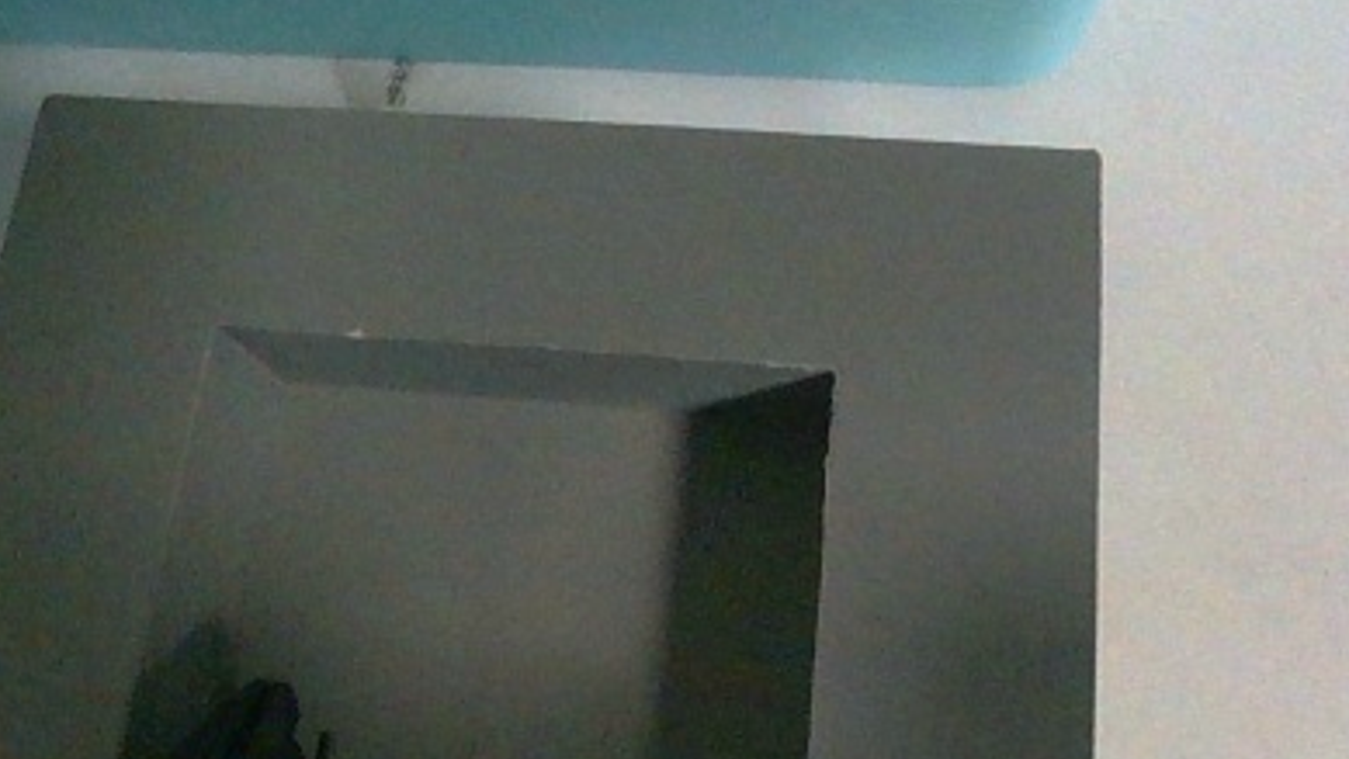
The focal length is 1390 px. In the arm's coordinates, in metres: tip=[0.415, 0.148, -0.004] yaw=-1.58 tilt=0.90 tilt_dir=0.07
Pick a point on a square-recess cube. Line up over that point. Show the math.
Square-recess cube: pixel (965, 583)
Where the gripper would land: (797, 696)
Offset right in the image ≈ 0.012 m
Offset up in the image ≈ 0.007 m
Image right, in the arm's axes = (cos(yaw), sin(yaw)) = (cos(-1.58), sin(-1.58)) = (-0.009, -1.000)
Image up, in the arm's axes = (-sin(yaw), cos(yaw)) = (1.000, -0.009)
Move = offset right · image right + offset up · image up = 0.012 · (-0.009, -1.000) + 0.007 · (1.000, -0.009) = (0.007, -0.012) m
New position = tip + move = (0.415, 0.148) + (0.007, -0.012) = (0.422, 0.136) m
Length of the move = √(0.007² + (-0.012)²) = 0.014 m
Lined up to begin with (within 0.02 m)? 0.014 < 0.02, so yes
